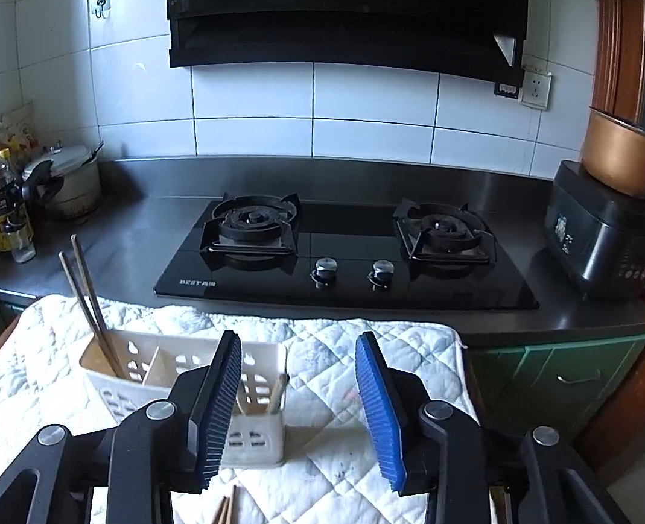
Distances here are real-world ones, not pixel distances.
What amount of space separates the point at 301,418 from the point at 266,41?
2.621 feet

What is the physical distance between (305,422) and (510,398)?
0.510m

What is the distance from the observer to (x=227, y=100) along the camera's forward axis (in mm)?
904

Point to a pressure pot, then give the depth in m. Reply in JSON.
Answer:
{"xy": [76, 188], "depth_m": 0.839}

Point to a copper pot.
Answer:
[625,158]

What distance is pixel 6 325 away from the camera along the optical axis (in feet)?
2.127

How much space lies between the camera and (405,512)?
31.7cm

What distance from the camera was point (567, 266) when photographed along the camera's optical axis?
70.4 cm

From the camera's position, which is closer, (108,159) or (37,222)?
(37,222)

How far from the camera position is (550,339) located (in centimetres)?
60.5

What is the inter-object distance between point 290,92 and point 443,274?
590 mm

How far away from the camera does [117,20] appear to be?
760 millimetres

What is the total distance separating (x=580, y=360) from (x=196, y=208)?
101.3 centimetres

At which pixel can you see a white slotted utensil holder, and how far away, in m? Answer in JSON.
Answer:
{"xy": [133, 393], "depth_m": 0.284}

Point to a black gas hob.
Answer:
(344,255)

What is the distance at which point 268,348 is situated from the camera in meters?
0.334

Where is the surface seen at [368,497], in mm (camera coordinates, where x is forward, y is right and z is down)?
(335, 53, 249)

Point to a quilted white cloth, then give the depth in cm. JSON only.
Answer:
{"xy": [356, 442], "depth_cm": 39.4}

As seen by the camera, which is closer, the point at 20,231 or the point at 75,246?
the point at 75,246

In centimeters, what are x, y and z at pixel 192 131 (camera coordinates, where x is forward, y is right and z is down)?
(95.0, -36.0, -36.5)

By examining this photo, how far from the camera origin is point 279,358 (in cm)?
33.1

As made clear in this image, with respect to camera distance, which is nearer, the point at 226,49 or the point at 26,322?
the point at 26,322
